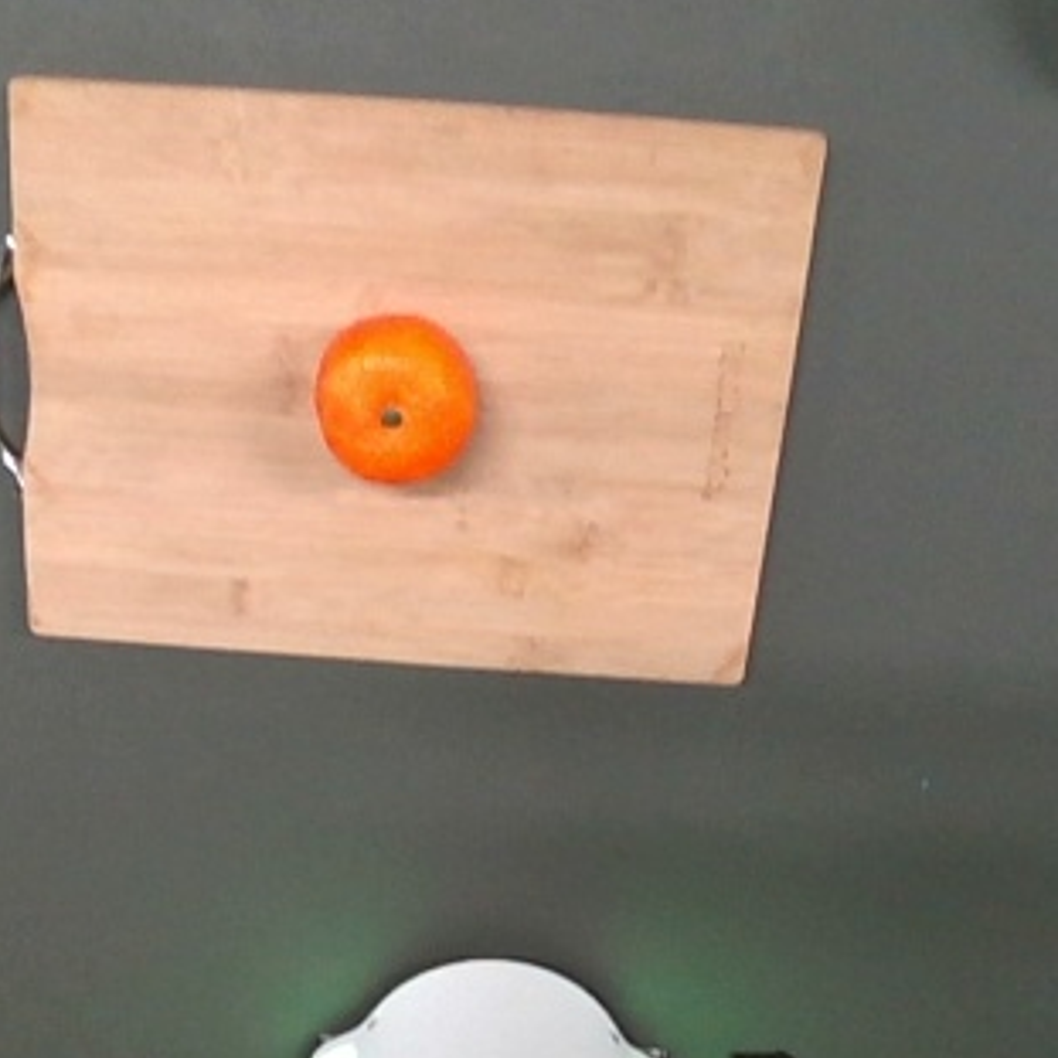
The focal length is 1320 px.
Rotate the picture 90 degrees anticlockwise: which edge, top or bottom, is the cutting board near (185, 491) now closer to? bottom
Is the cutting board near (185, 491) most distant from the right or left edge of the photo? right
